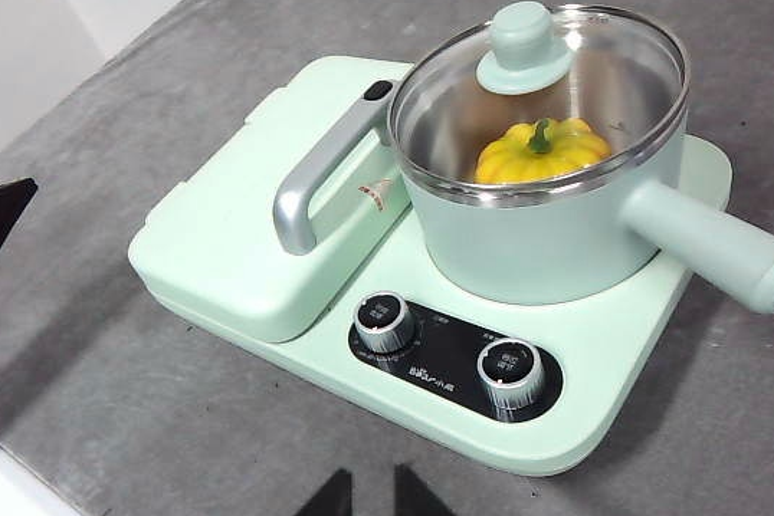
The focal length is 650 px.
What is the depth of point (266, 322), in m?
0.40
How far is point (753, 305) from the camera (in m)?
0.28
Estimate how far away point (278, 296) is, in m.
0.40
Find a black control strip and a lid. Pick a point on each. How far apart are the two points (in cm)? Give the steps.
Black control strip: at (436, 361), depth ≈ 37.0 cm
Lid: at (606, 66), depth ≈ 36.4 cm
Gap across the image ≈ 19.0 cm
Depth gap = 37.0 − 36.4 = 0.6 cm
Distance = √(gap across the image² + depth gap²) = √(19.0² + 0.6²) = 19.0 cm
